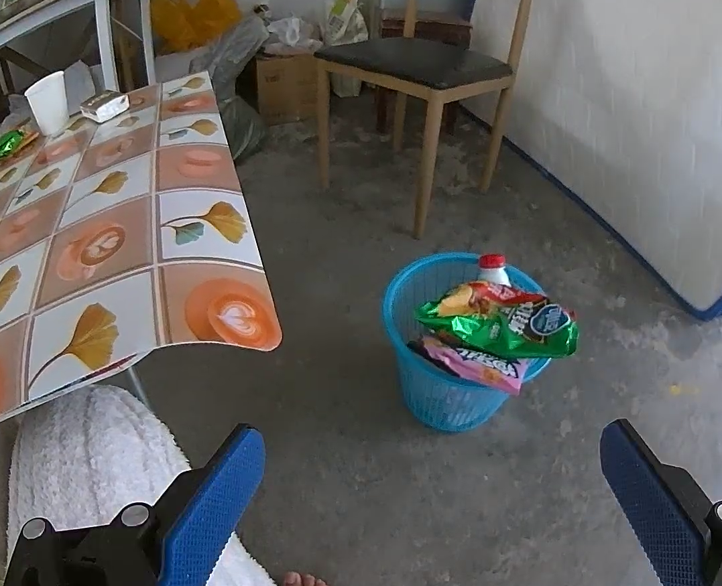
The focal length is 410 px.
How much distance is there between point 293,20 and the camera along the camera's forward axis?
1.316 metres

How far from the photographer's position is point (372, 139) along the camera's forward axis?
1387 mm

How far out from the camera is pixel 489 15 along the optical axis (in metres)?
1.301

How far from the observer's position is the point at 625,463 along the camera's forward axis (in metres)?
0.080

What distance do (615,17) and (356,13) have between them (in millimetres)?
1054

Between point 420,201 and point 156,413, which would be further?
point 420,201

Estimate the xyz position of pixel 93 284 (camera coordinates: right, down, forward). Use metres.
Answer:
(-0.174, -0.008, 0.227)

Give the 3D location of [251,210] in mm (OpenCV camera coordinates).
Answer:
(-306, -225, 1100)

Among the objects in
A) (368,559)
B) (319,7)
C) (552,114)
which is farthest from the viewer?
(319,7)

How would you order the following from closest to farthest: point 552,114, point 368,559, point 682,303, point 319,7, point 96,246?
point 96,246, point 368,559, point 682,303, point 552,114, point 319,7

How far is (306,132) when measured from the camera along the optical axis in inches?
56.52

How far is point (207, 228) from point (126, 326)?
101mm

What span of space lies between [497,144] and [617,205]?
0.385m

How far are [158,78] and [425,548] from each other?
1.789 meters

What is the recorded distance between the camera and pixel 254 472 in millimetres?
105

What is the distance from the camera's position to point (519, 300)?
0.558 meters

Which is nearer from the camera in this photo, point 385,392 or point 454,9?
point 385,392

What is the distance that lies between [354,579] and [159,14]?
199.7 cm

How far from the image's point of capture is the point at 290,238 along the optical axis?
1008 mm

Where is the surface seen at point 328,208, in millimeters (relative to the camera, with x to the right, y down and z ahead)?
(-90, -225, 1096)

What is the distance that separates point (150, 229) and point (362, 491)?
19.52 inches

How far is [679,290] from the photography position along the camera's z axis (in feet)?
2.779

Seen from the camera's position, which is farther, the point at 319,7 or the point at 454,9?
the point at 319,7
